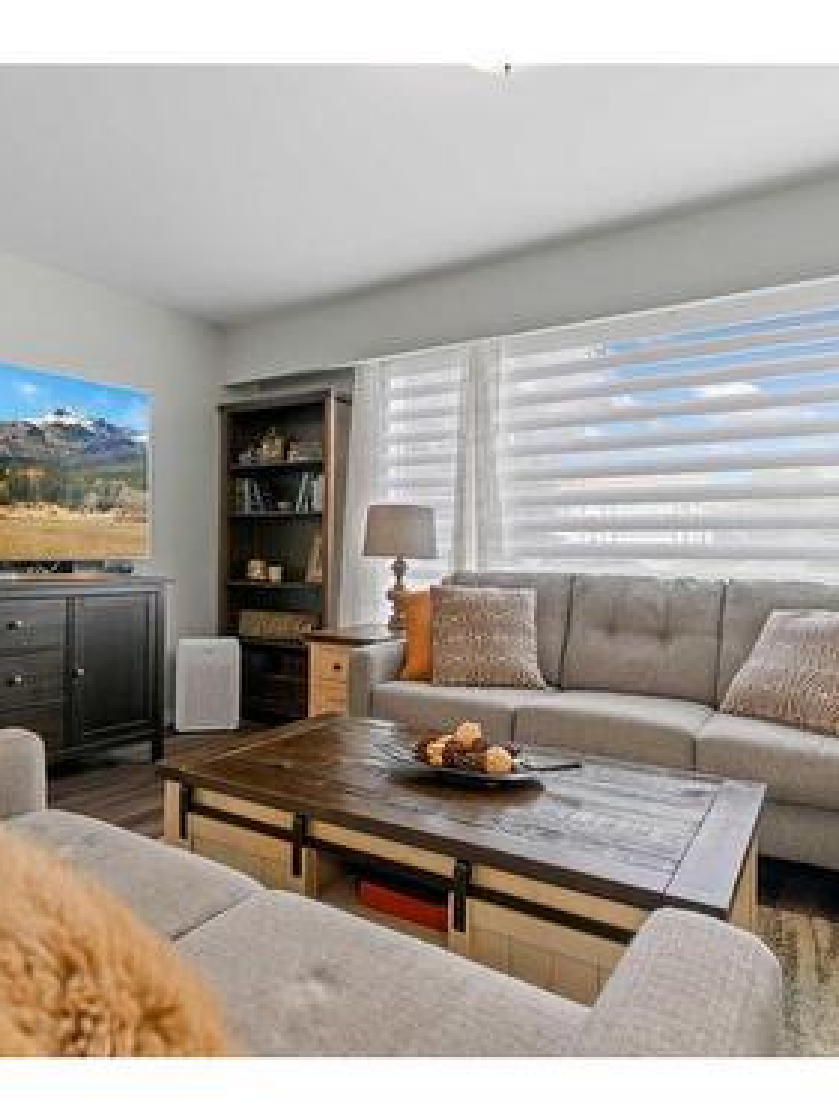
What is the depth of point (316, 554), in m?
4.09
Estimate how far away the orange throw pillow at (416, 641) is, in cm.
295.0
